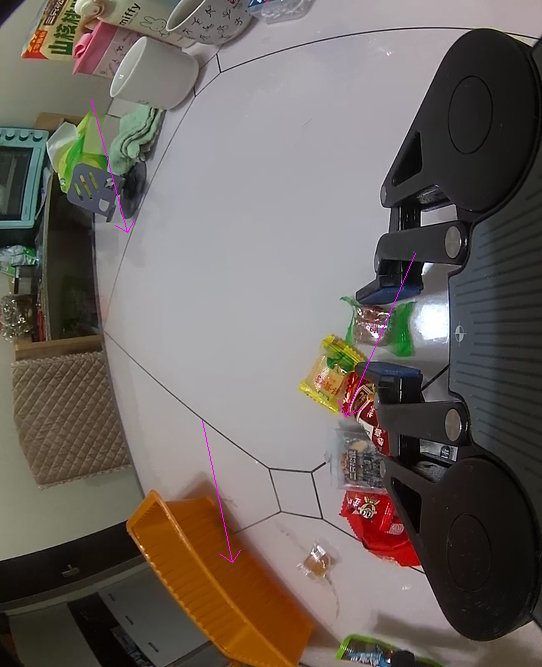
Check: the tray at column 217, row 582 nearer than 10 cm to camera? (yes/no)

No.

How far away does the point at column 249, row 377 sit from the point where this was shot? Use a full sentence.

The depth at the point at column 249, row 377 is 25.1 cm.

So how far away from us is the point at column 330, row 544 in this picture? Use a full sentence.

Seen from the camera, the point at column 330, row 544 lies at a depth of 21.6 cm.

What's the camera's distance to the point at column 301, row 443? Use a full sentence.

From the lens, the point at column 301, row 443 is about 22.4 cm away.

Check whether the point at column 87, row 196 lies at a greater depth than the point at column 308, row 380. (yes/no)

Yes.

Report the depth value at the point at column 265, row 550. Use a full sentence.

The point at column 265, row 550 lies at roughly 26.7 cm from the camera.

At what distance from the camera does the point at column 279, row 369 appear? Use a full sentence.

Looking through the camera, the point at column 279, row 369 is about 23.0 cm away.

